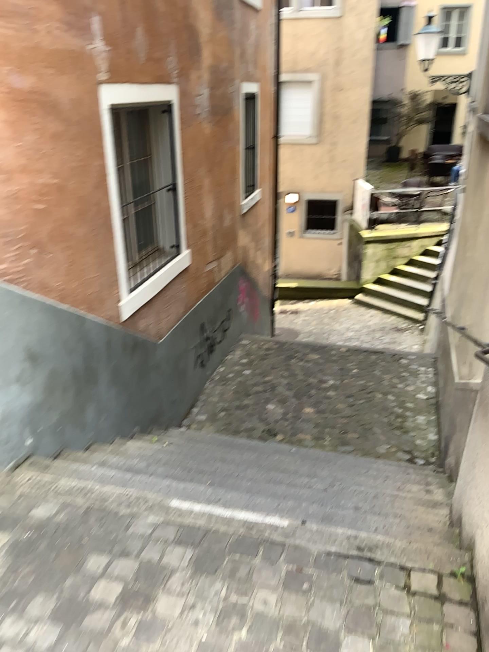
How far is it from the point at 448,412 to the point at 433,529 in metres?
1.97

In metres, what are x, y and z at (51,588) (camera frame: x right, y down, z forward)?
(-0.64, 0.90, 1.82)

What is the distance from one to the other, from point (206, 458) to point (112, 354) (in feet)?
3.12

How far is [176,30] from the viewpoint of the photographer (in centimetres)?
434

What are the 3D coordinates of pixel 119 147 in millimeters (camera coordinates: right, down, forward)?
(-817, -1130, 3592)

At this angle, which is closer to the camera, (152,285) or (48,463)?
(48,463)

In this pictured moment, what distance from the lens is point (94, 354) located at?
11.3 feet

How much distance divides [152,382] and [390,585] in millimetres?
2976

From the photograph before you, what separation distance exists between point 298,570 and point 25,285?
1.82 metres

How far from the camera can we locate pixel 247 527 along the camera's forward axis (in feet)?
7.06

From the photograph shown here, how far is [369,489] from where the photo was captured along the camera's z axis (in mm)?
3174

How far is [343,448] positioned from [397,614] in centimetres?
296

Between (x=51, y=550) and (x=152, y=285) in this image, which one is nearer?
(x=51, y=550)

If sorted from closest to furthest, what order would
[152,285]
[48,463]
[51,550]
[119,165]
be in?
1. [51,550]
2. [48,463]
3. [119,165]
4. [152,285]

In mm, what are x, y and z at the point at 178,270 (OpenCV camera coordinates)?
(-588, -441, 4906)

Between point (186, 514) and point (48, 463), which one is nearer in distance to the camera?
point (186, 514)

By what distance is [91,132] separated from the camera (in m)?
3.20

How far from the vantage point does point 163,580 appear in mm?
1852

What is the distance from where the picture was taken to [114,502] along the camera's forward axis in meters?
2.30

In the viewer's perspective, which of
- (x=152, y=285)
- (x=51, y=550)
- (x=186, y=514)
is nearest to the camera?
(x=51, y=550)

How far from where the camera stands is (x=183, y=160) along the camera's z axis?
4.73 m

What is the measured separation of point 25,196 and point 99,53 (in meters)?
1.14

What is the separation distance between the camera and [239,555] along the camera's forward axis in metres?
1.97
